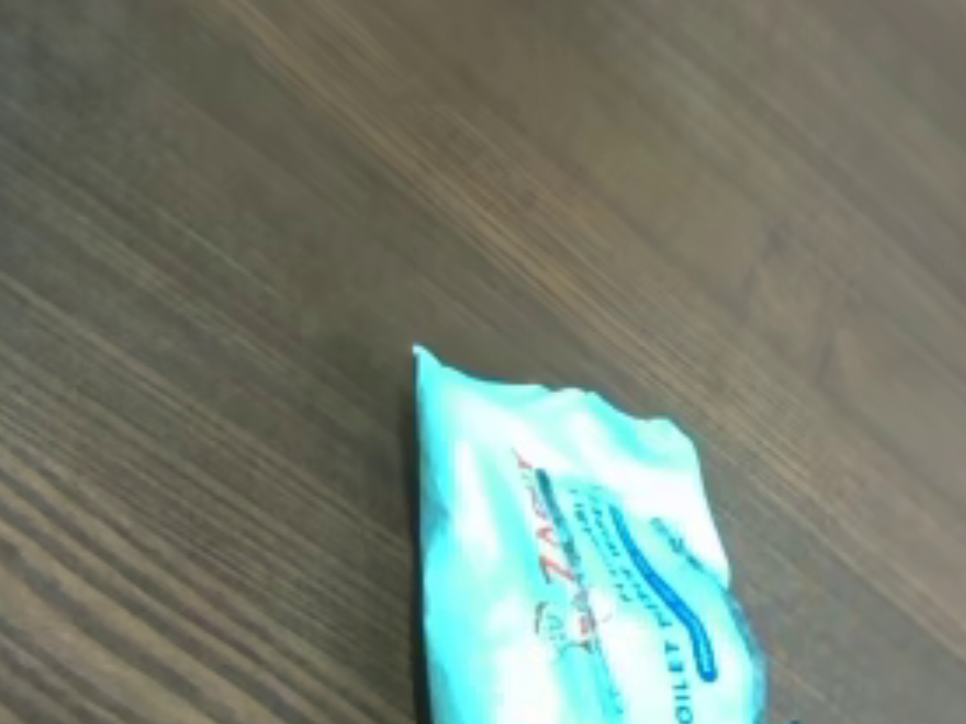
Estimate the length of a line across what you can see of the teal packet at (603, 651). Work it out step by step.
Actual size ≈ 6.5 cm
Endpoints: (426, 662), (754, 643)
Apparent size = √((754 − 426)² + (662 − 643)²) = 329 px
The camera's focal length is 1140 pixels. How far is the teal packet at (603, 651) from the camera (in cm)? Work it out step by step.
Depth = focal length × actual size ÷ apparent size = 1140 × 6.5 ÷ 329 = 22.5 cm
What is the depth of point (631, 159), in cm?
34.8
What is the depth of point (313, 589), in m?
0.227
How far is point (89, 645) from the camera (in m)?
0.198
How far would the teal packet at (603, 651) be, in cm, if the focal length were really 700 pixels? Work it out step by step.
Depth = focal length × actual size ÷ apparent size = 700 × 6.5 ÷ 329 = 13.8 cm
